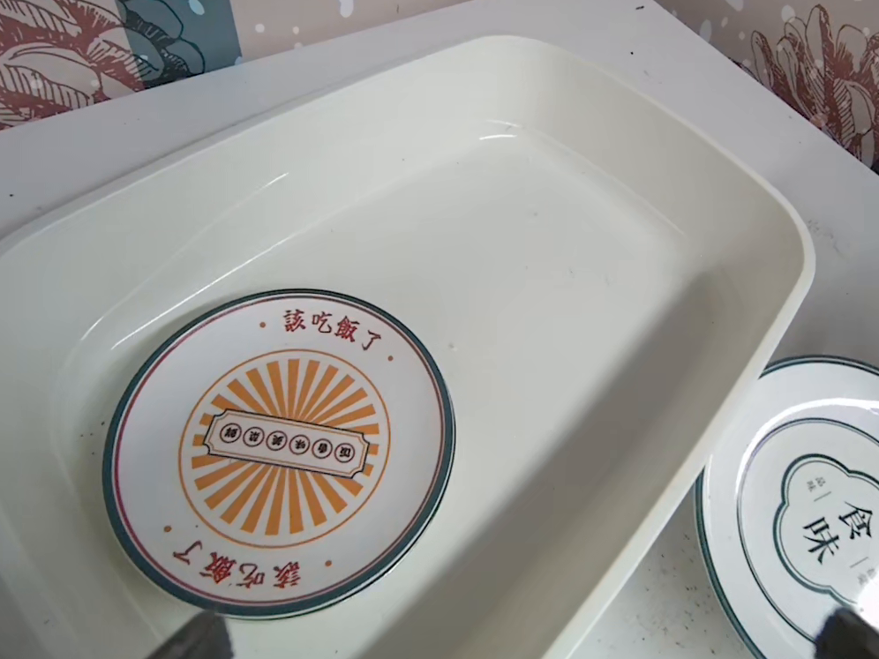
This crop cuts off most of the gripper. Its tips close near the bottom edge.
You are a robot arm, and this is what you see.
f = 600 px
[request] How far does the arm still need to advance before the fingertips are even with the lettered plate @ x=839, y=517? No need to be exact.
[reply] 7 in along the approach axis.
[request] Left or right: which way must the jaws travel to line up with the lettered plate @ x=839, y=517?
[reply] Should be right.
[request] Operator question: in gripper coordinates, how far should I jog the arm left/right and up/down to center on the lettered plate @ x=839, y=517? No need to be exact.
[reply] Move 7 in right and 6 in down.
